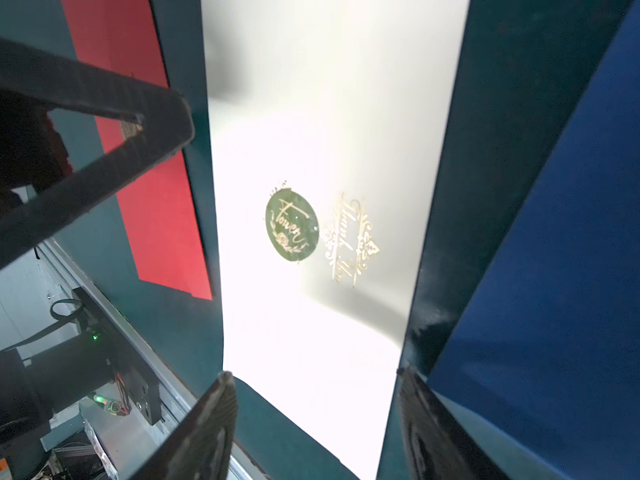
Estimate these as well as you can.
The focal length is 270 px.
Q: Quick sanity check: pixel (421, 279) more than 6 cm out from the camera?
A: Yes
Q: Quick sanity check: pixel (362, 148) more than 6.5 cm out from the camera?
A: Yes
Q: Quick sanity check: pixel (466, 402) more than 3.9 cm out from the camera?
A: Yes
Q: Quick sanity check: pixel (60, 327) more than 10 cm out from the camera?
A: Yes
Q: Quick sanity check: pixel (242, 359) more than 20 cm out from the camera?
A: No
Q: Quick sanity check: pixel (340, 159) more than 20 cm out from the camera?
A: No
